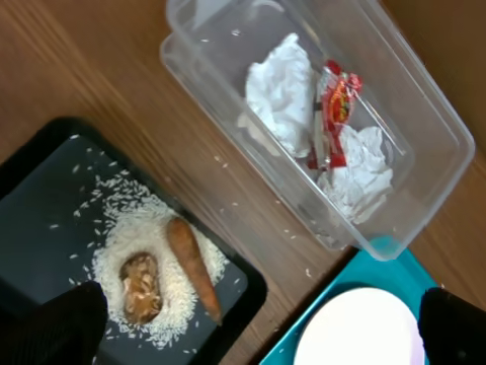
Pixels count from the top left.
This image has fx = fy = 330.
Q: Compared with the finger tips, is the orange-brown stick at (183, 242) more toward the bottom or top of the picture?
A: top
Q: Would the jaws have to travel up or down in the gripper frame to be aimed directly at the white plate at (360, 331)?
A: down
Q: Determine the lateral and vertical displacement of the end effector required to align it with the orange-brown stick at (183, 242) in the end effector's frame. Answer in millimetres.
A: left 80 millimetres; down 125 millimetres
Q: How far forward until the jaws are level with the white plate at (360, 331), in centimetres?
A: ~22.0 centimetres
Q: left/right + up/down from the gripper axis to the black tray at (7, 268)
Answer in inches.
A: left 9.4 inches; down 5.2 inches
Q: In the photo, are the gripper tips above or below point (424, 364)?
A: above
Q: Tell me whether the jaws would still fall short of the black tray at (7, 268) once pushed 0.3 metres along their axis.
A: no
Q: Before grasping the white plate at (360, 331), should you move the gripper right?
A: yes
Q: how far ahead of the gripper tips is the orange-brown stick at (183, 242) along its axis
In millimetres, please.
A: ~197 millimetres
